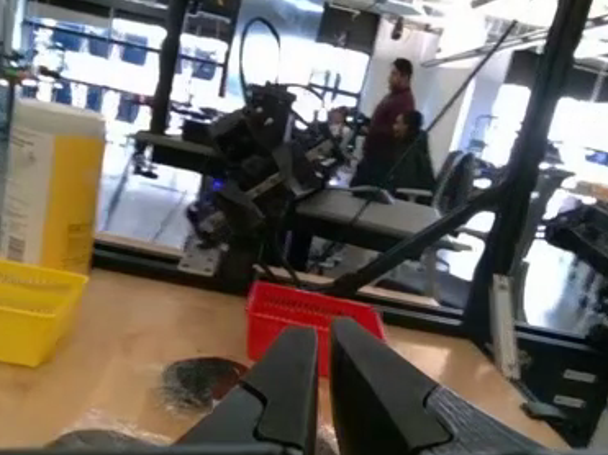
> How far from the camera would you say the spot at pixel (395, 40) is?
4.66 m, roughly.
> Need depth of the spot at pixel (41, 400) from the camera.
Depth: 0.41 m.
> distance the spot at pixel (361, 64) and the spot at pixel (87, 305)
My estimate is 4.43 m.
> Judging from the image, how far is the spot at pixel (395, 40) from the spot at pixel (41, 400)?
I get 4.71 m.
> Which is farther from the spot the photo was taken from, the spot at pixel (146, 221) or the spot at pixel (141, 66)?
That would be the spot at pixel (141, 66).
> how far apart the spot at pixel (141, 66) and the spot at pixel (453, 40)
roughly 2.63 m
